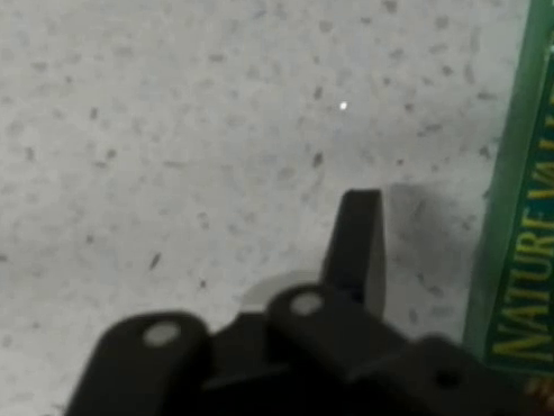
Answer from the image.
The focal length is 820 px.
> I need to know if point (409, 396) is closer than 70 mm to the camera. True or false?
false
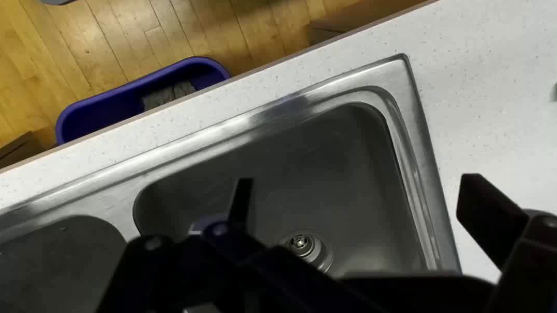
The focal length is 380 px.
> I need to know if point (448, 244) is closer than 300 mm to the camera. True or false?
false
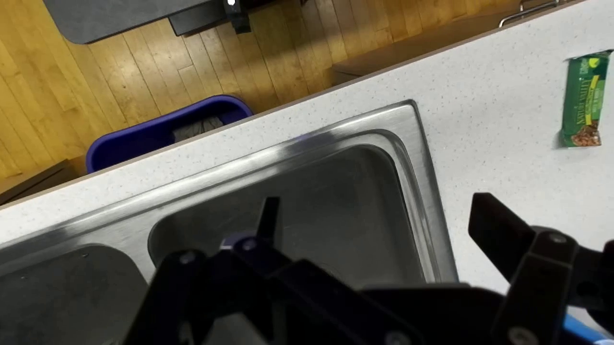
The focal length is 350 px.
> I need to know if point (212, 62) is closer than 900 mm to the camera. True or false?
false
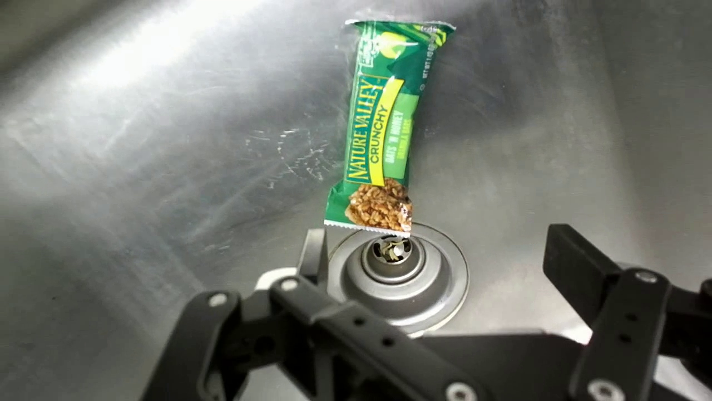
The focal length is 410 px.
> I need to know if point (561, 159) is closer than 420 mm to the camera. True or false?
true
